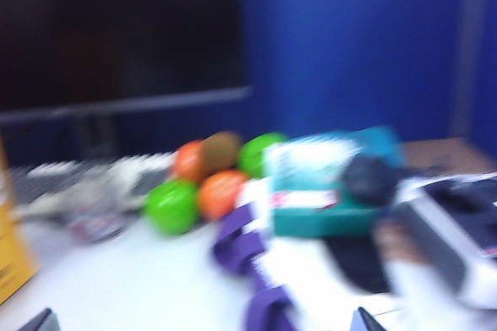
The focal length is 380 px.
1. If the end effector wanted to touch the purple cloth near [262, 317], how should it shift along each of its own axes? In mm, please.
Right 24 mm, then down 196 mm, then forward 146 mm
